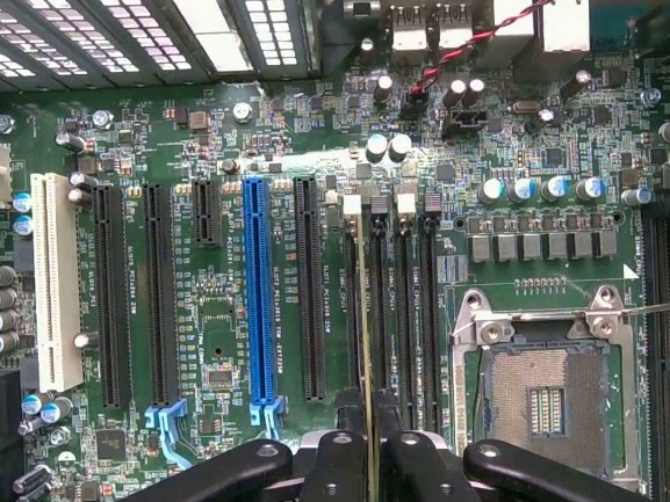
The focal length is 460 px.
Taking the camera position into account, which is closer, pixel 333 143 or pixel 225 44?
pixel 225 44

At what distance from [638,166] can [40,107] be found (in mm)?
253

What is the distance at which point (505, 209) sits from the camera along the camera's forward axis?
190 millimetres

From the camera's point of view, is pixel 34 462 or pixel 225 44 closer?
pixel 225 44

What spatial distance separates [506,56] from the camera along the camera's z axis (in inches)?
7.17

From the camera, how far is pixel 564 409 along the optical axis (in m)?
0.185

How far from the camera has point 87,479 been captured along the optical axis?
0.623 feet

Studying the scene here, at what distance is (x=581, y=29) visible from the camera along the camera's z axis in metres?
0.163

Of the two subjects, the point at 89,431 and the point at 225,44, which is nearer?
the point at 225,44

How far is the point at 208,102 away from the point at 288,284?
0.084 m

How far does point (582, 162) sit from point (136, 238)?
0.623ft

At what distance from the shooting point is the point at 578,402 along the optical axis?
18.5cm

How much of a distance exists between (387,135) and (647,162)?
0.111m

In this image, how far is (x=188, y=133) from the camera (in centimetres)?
19.4

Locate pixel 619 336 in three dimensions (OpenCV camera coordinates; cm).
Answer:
(11.9, 3.6, 18.6)

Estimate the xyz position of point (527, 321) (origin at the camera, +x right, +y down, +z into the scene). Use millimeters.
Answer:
(80, 29, 187)

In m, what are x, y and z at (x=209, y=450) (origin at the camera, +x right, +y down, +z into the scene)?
(-0.053, 0.084, 0.189)

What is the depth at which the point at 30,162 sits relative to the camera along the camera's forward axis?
0.636 ft

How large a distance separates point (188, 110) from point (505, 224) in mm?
141

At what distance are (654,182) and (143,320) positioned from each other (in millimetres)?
223

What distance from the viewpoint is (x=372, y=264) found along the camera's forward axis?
0.188 m
